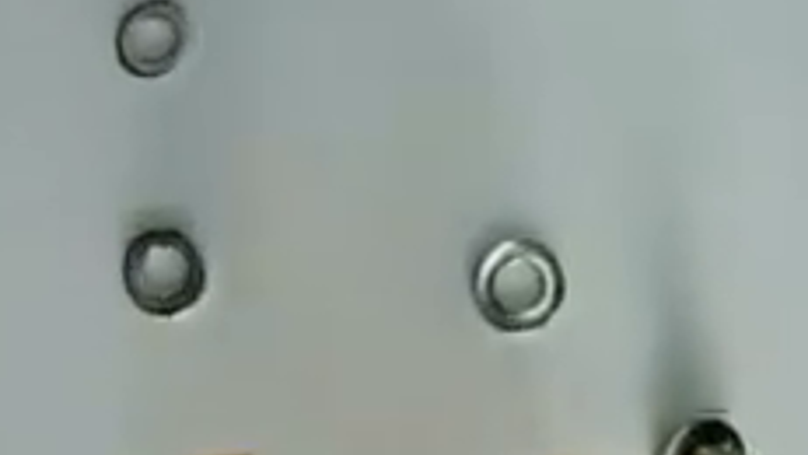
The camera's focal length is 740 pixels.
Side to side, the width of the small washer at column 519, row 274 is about 1.9 cm.
